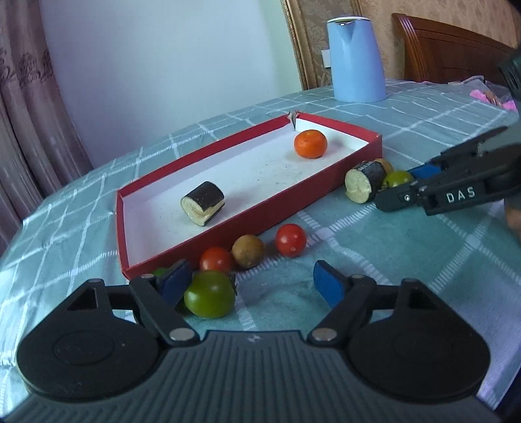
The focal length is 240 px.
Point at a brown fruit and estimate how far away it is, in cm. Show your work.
Pixel: (248, 251)
Edge pixels: (237, 264), (258, 238)
Span in pixels = sqrt((258 - 237)**2 + (264 - 238)**2) = 33 px
True span ~ 2.6 cm
Depth = focal length * true span / span in pixels = 240 * 2.6 / 33 = 18.9 cm
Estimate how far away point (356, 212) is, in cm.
21.6
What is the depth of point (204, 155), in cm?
35.8
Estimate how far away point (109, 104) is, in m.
1.023
